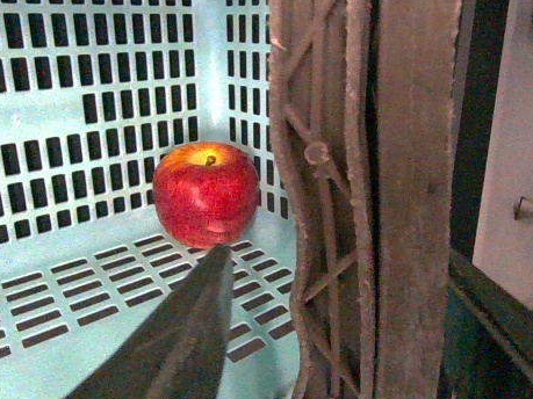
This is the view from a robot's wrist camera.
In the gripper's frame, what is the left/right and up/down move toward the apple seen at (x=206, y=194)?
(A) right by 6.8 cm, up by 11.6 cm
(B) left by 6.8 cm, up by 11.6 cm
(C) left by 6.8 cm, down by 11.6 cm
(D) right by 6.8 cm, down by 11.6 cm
C
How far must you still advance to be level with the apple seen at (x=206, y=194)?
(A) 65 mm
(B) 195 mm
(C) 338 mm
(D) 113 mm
B
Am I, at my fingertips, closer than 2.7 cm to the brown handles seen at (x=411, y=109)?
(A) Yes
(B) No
B
